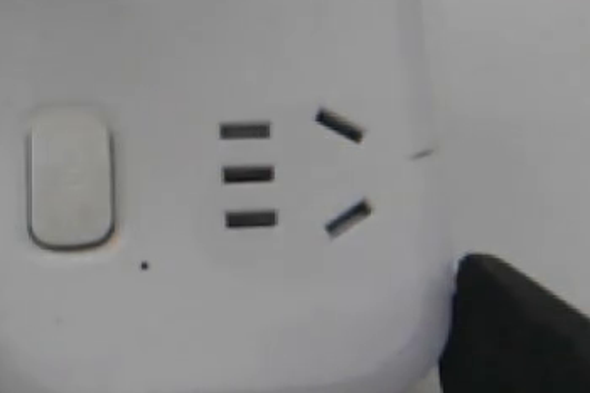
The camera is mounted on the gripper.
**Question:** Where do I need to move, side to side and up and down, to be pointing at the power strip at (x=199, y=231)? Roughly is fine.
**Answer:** 2 millimeters left / 19 millimeters up

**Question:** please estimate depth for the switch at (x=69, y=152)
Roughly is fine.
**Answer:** 112 millimeters

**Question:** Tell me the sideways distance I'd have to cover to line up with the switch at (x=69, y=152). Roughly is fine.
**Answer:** 19 millimeters left

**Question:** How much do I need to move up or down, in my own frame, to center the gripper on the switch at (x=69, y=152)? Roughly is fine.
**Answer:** 29 millimeters up

